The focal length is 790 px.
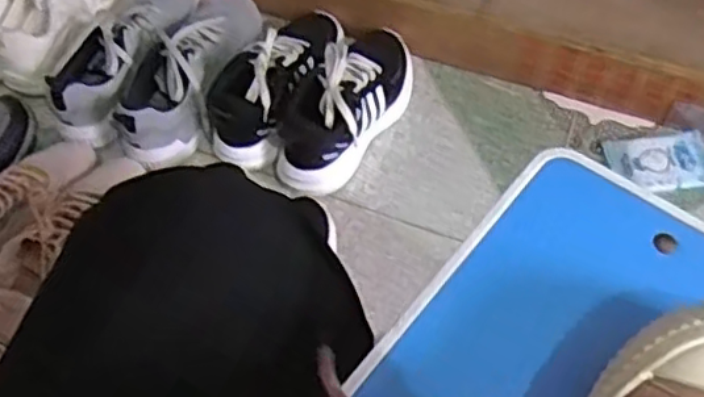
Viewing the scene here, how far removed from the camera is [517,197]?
0.397m

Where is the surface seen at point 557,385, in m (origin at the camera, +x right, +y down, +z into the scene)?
(0.092, 0.084, 0.351)

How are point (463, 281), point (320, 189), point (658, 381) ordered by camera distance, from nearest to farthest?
point (658, 381), point (463, 281), point (320, 189)

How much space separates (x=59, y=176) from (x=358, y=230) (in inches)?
14.01

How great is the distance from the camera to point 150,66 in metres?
0.961

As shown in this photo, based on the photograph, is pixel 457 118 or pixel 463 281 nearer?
pixel 463 281

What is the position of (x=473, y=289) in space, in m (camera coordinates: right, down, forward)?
(0.057, 0.043, 0.372)

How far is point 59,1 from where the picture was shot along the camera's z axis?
1035 millimetres

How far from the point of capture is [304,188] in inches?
36.29

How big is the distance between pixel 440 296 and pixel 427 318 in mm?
13

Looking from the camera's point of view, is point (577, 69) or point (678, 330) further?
point (577, 69)

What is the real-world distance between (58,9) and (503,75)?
58.1cm

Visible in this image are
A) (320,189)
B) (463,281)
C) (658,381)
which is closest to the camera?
(658,381)

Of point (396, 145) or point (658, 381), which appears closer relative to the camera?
point (658, 381)

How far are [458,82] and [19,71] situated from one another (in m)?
0.560

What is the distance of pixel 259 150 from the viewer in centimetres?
92.6

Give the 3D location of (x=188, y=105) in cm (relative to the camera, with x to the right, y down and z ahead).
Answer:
(-19.4, -11.1, 94.1)

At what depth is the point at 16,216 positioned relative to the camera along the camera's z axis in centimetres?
86.1

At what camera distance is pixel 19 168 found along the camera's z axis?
93.3 centimetres

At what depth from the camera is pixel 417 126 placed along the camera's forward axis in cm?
98.4

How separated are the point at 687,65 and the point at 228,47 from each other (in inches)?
21.63

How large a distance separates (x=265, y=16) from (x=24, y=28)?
0.312 metres

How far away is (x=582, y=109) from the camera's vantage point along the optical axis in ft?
3.280
